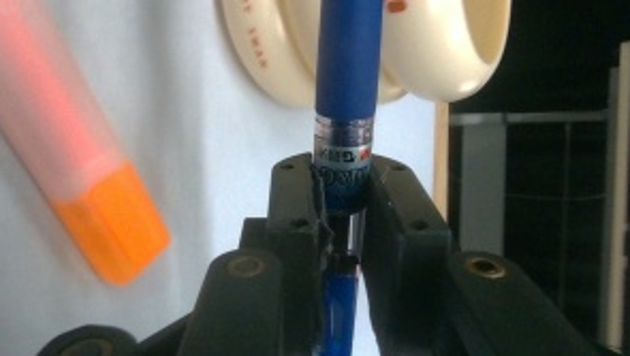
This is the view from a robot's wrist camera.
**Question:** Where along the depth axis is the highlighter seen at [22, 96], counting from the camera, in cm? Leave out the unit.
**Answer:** 12.0

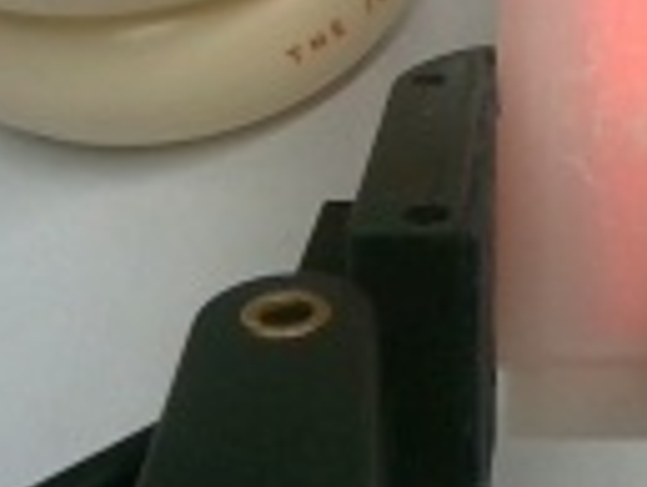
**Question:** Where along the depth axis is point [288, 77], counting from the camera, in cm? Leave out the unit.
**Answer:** 19.3

